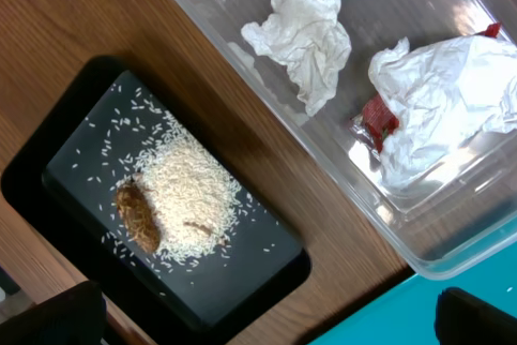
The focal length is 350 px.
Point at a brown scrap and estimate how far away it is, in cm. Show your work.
Pixel: (139, 216)
Edge pixels: (122, 187), (155, 250)
Span in pixels = sqrt((155 - 122)^2 + (250 - 187)^2) = 71 px
Real span ≈ 7.2 cm
Depth = focal length * real span / span in pixels = 350 * 7.2 / 71 = 35.5 cm
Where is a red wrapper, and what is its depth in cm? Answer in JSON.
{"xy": [378, 118], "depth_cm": 27.6}
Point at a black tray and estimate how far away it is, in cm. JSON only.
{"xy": [56, 160], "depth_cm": 35.9}
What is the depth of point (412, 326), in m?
0.353
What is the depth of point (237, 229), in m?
0.353
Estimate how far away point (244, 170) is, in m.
0.340
